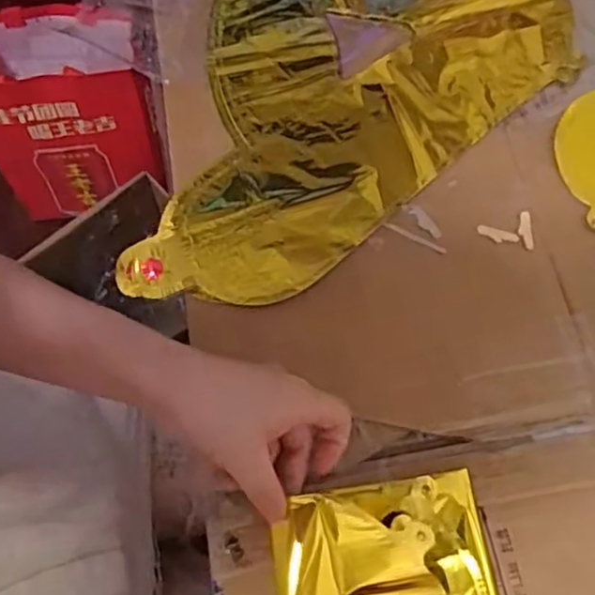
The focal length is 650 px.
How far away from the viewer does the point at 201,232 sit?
444 millimetres

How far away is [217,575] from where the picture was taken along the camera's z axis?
38.7 centimetres

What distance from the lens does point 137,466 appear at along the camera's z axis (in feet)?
1.71

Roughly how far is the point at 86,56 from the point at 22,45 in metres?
0.11

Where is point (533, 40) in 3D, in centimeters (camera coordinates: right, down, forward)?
(18.7, -20.4, 51.3)

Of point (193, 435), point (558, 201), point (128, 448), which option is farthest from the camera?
point (128, 448)

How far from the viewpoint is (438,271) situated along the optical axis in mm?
446

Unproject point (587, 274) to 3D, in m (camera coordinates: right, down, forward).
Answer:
(0.196, -0.016, 0.451)

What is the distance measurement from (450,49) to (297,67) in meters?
0.12

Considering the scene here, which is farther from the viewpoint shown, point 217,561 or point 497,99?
point 497,99

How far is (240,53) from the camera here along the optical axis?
0.51 meters

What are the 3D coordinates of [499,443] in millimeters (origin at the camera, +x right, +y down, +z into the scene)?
(123, 89, 413)

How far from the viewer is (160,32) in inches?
20.29

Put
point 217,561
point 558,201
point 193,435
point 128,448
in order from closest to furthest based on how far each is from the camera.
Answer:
point 193,435
point 217,561
point 558,201
point 128,448

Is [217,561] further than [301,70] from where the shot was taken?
No

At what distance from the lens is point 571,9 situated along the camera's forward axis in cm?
52.6

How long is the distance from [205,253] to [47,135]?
0.74m

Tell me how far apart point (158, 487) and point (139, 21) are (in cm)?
37.2

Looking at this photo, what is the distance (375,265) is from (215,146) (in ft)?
0.49

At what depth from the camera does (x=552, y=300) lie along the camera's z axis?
44.3 cm

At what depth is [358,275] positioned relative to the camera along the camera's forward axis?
441 mm

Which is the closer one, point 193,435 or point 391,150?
point 193,435

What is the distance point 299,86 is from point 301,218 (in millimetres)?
116
